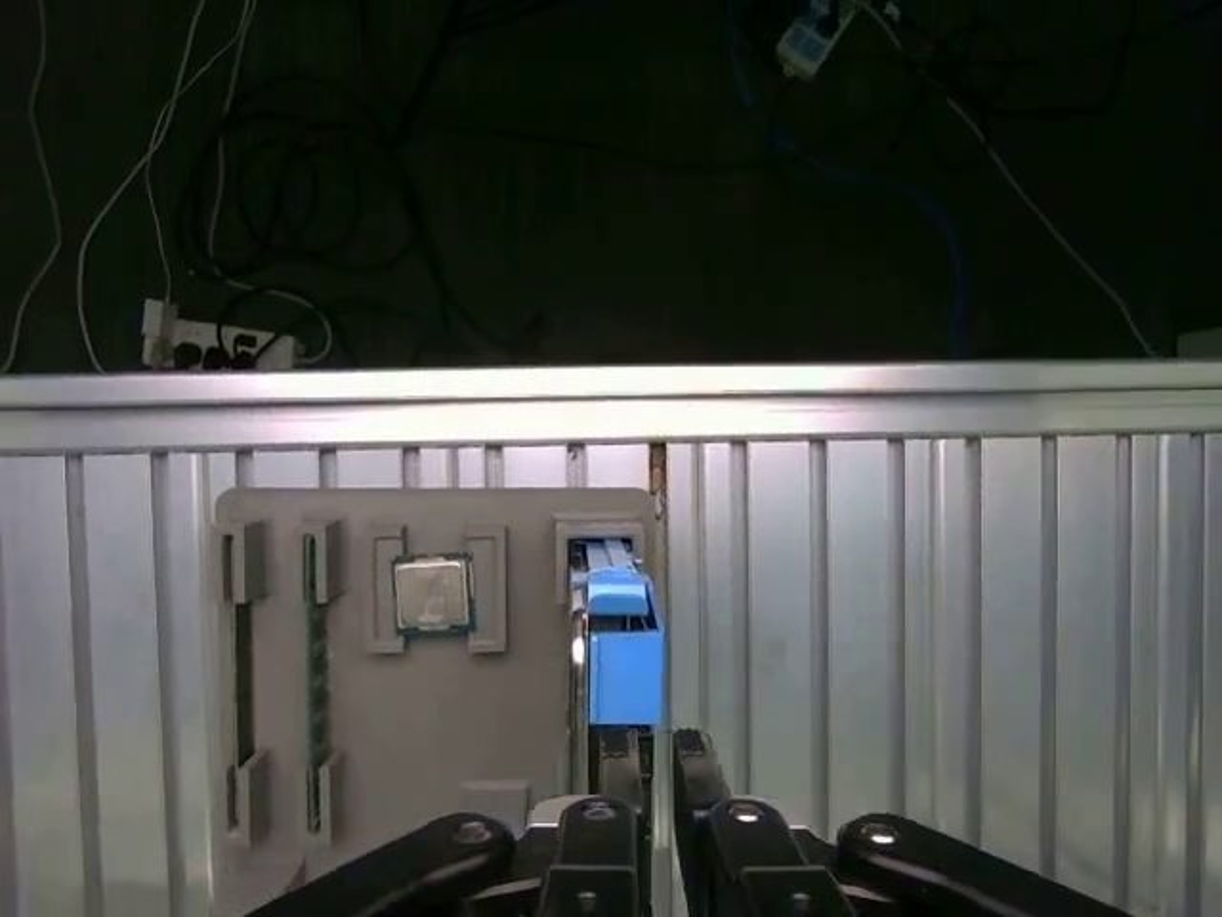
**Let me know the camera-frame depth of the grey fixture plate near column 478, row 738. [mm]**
362

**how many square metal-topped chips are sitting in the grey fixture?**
Just one

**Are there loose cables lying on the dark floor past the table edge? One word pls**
Yes

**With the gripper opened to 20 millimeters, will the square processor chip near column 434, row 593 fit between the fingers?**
no

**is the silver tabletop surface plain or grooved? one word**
Grooved

